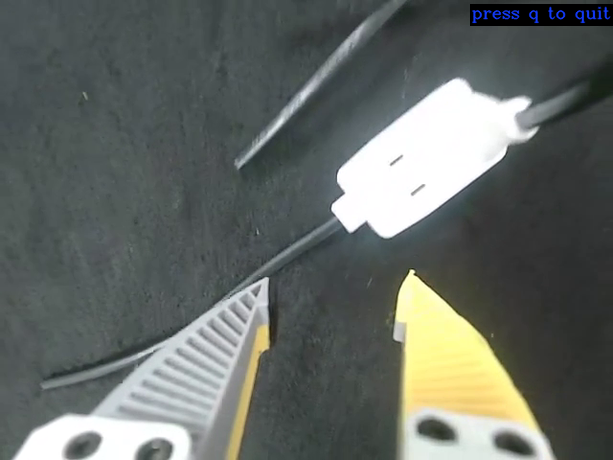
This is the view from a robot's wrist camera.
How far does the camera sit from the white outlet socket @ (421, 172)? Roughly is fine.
137 mm
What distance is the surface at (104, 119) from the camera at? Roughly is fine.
151 mm
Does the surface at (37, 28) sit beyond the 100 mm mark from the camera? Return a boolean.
true
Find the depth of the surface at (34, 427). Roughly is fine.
169 mm
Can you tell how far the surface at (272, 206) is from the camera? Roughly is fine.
158 mm
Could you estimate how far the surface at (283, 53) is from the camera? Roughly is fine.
149 mm
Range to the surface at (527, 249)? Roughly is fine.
164 mm
